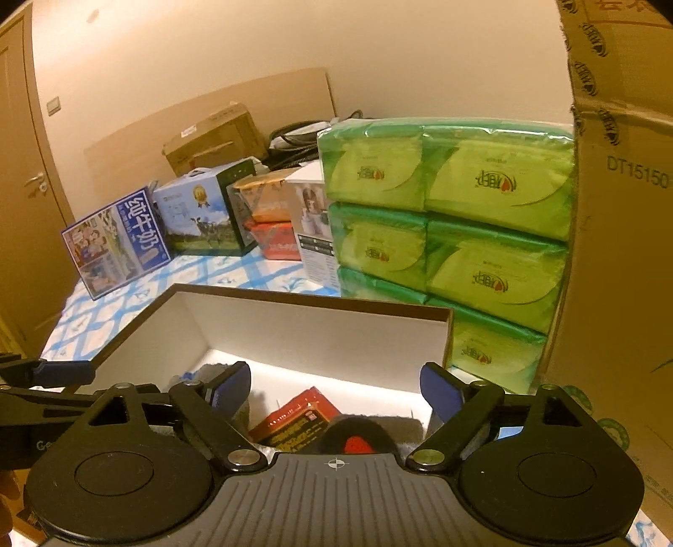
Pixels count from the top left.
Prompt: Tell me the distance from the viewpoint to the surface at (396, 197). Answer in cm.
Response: Around 28.7 centimeters

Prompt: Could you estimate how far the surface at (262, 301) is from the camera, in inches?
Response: Around 12.4 inches

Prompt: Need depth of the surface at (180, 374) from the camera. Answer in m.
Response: Around 0.386 meters

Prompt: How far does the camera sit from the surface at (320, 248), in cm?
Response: Around 47.2 centimeters

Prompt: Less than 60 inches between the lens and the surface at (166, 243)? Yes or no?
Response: Yes

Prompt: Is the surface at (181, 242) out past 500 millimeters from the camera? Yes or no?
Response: Yes

